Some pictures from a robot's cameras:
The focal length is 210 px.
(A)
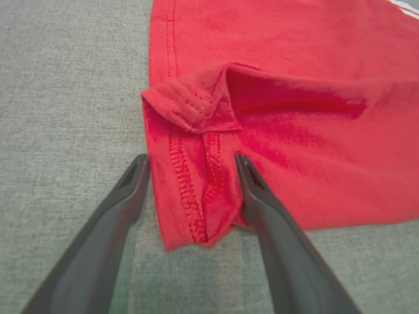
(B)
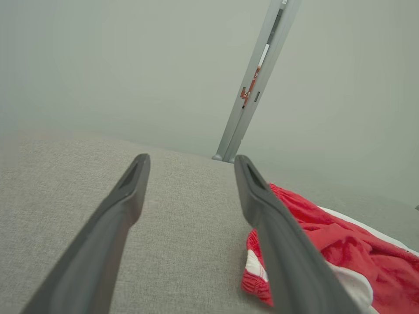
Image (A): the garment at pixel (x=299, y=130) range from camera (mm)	124
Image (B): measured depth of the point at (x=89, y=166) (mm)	319
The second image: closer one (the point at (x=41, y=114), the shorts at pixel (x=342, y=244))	shorts at pixel (x=342, y=244)
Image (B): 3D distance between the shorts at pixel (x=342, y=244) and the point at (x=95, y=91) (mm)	719
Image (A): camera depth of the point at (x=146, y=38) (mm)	136
